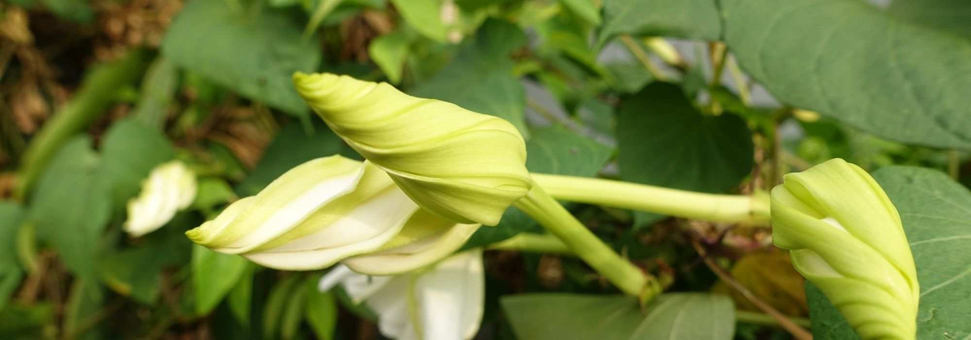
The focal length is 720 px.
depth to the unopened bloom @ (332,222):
13.8 cm.
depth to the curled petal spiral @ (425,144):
11.8 cm.
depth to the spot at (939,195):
16.9 cm.
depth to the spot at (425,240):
14.5 cm.
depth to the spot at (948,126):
18.1 cm.
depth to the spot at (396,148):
11.8 cm.
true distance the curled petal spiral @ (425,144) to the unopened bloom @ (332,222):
3.2 cm.
